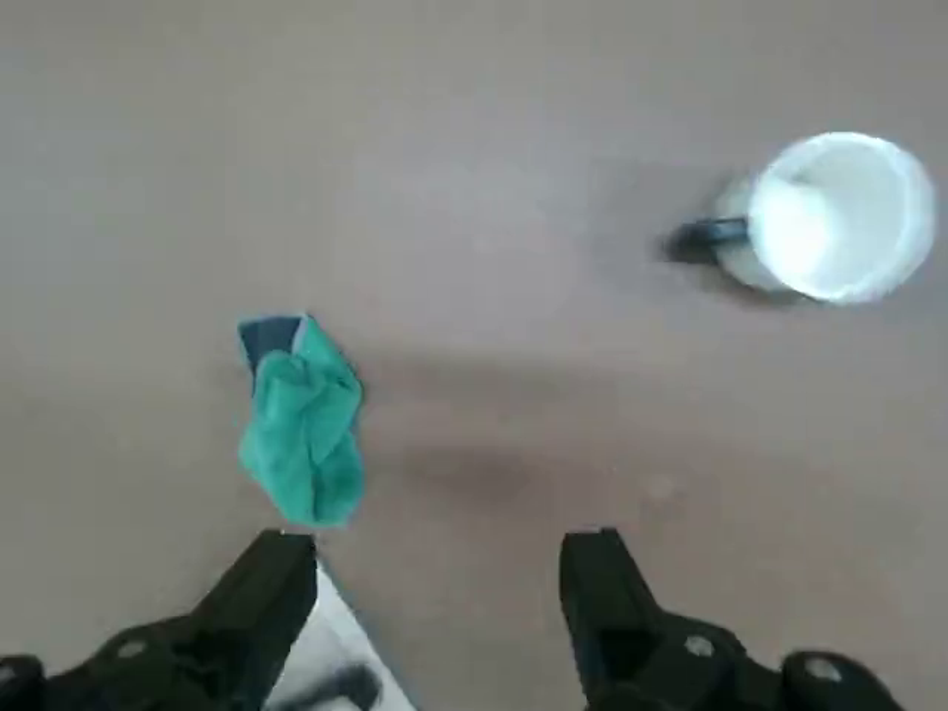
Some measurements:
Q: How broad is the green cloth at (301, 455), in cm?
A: I'd say 7.4 cm.
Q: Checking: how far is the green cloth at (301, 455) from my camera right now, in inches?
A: About 16.3 in from the camera.
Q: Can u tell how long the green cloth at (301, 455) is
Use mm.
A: Maybe 146 mm.
